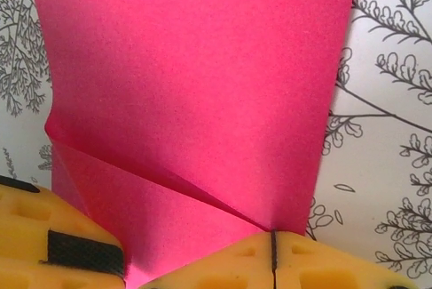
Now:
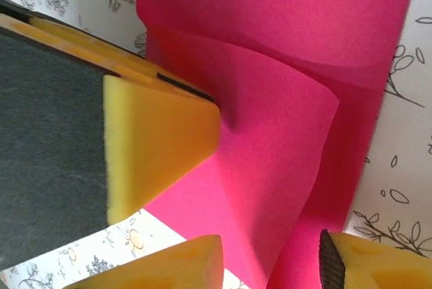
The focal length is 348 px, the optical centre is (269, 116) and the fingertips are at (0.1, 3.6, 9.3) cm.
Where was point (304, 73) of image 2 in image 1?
[222, 210]
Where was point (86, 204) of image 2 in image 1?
out of view
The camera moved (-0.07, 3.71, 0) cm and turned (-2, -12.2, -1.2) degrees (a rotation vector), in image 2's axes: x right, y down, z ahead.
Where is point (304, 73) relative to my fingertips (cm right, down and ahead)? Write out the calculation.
In image 1: (222, 210)
Lens distortion: small
Corrected for the turn = (222, 210) rotated by (2, 12.2, 1.2) degrees = (295, 196)
Parallax in y = 196 − 73 = 123 px
Pixels from centre = 196 − 116 = 80 px
Depth = (focal length × move down − pixels from centre × move ahead) ÷ parallax = (348 × 3.71 − 80 × 0) ÷ 123 = (1291.08 − 0) ÷ 123 = 1291.08 ÷ 123 = 10.5 cm
Right of the camera = (x − centre x) × depth ÷ focal length = (304 − 269) × 10.5 ÷ 348 = 1.1 cm
Down from the camera = (y − centre y) × depth ÷ focal length = (73 − 116) × 10.5 ÷ 348 = -1.3 cm
From the fingertips = (right, down, depth) − fingertips = (1.1, -1.3, 10.5) − (0.1, 3.6, 9.3) = (1.0, -4.9, 1.2) cm
Is that point where the fingertips would close? no
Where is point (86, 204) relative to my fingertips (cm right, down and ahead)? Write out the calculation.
In image 1: out of view, so can't triangulate
Estimated depth ≈ 7.8 cm
Right of the camera = (x − centre x) × depth ÷ focal length = (86 − 269) × 7.8 ÷ 348 = -4.1 cm
Down from the camera = (y − centre y) × depth ÷ focal length = (204 − 116) × 7.8 ÷ 348 = 2.0 cm
From the fingertips = (right, down, depth) − fingertips = (-4.1, 2.0, 7.8) − (0.1, 3.6, 9.3) = (-4.2, -1.6, -1.5) cm
Is that point where the fingertips would close? no
